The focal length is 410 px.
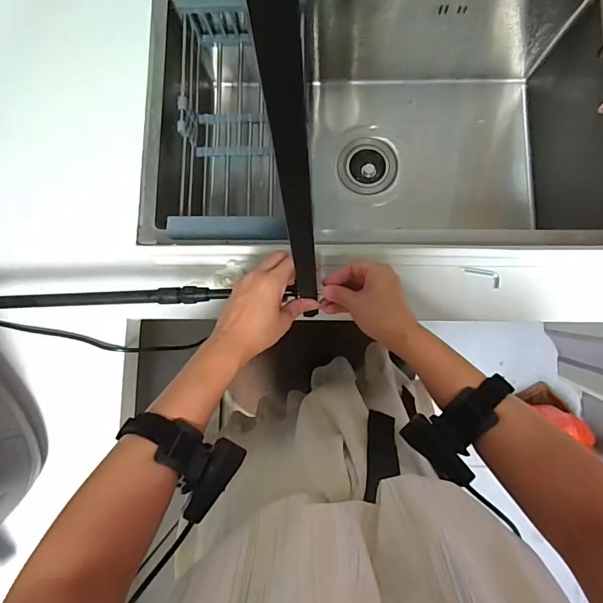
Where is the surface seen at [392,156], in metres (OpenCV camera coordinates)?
(0.170, -0.271, 0.745)

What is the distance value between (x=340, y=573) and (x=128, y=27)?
0.84 metres

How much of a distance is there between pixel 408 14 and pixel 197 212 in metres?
0.49

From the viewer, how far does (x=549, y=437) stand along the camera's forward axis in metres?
0.32

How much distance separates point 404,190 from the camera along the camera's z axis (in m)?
0.82

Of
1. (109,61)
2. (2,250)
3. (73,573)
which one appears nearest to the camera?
(73,573)

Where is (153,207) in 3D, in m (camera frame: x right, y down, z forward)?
(-0.206, -0.132, 0.572)

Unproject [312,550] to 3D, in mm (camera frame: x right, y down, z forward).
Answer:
(6, 136, 226)

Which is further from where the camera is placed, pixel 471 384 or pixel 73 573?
pixel 471 384

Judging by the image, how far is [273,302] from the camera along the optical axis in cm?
41.1

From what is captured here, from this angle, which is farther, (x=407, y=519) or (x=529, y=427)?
(x=529, y=427)

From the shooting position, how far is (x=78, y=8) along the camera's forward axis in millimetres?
651

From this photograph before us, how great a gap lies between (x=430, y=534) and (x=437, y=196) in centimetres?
67.8

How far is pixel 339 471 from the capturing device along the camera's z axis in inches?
14.79

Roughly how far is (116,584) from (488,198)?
76.3cm

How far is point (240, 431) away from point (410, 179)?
573 mm

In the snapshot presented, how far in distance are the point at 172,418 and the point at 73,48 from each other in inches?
25.81

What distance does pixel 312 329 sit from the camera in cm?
128.3

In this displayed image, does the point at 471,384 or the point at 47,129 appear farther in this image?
the point at 47,129

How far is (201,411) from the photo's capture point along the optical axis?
0.36m

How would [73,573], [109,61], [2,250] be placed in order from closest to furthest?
[73,573] < [2,250] < [109,61]

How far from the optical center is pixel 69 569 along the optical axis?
262 mm

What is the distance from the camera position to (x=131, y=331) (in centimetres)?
57.0
